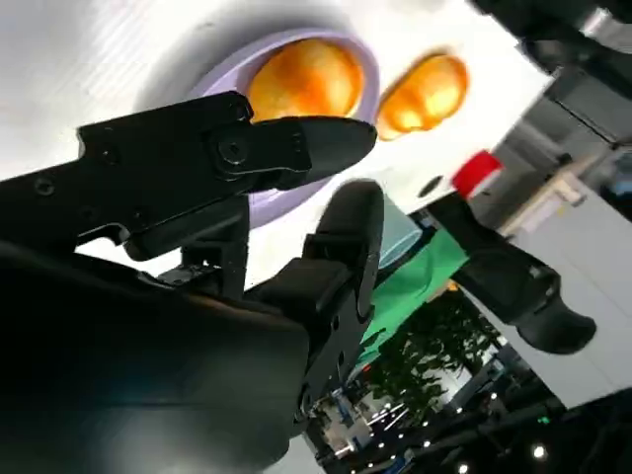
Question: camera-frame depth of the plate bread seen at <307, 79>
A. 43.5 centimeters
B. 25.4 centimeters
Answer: B

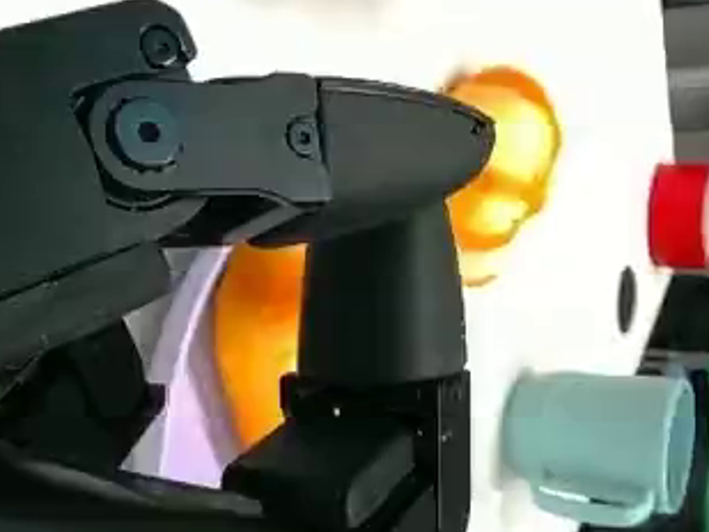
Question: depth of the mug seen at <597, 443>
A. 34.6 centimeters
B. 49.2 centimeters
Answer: B

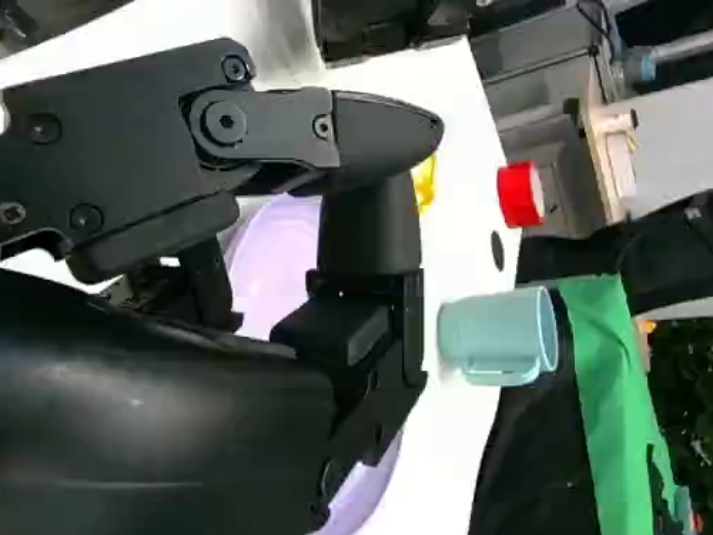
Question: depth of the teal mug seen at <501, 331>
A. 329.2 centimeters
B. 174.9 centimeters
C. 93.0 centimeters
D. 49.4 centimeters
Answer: D

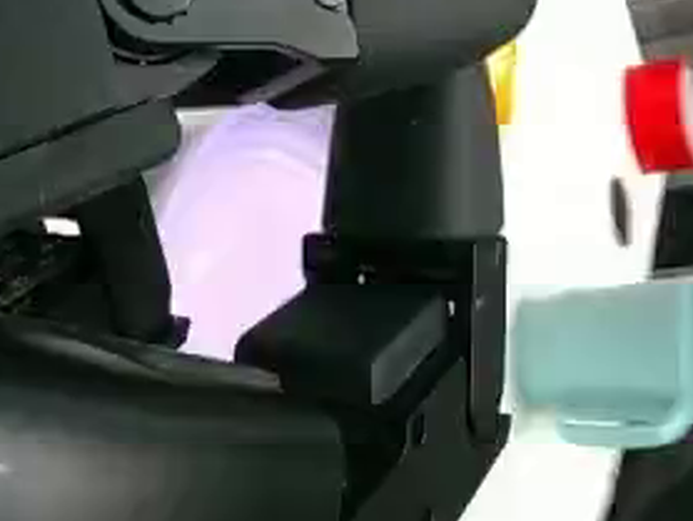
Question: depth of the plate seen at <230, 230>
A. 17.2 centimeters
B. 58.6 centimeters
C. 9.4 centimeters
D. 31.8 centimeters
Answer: D

